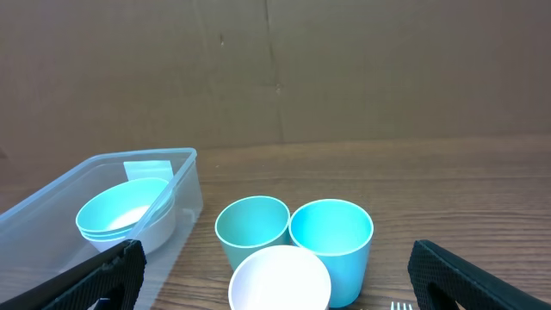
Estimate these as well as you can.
As shown by the wrist cam, the gripper reaches the white cup at x=280, y=279 in aim by moving down.
The Euclidean distance from the gripper fingertips to the container at x=45, y=246 is forty centimetres.
Depth-wise, along the approach, the teal cup at x=331, y=223 lies in front of the fingers by seventeen centimetres.
Along the gripper's pointing direction, the white cup at x=280, y=279 lies ahead of the fingertips by nine centimetres.
